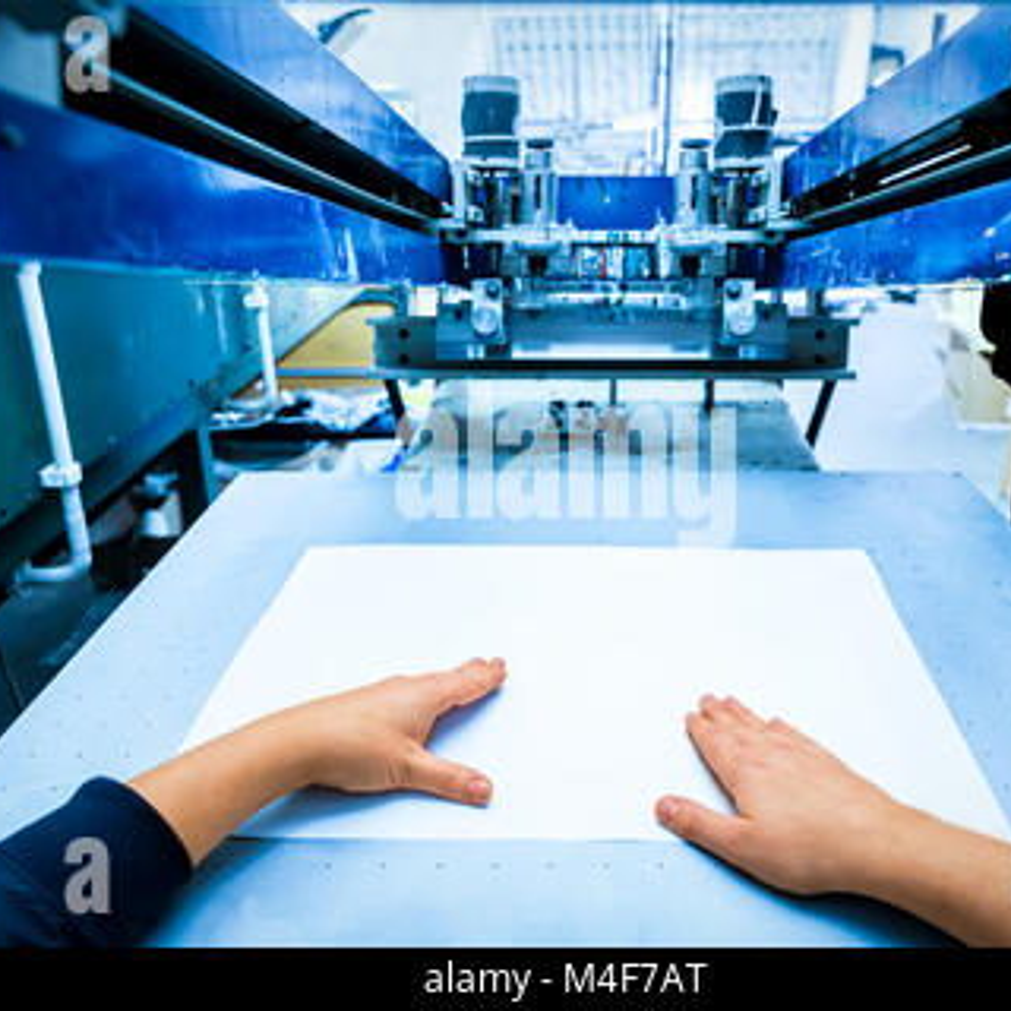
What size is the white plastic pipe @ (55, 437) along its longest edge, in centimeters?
40.6
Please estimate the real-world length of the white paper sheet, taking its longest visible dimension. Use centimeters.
54.1
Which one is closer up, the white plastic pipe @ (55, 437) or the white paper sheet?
white paper sheet
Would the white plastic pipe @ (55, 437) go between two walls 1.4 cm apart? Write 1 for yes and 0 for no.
0
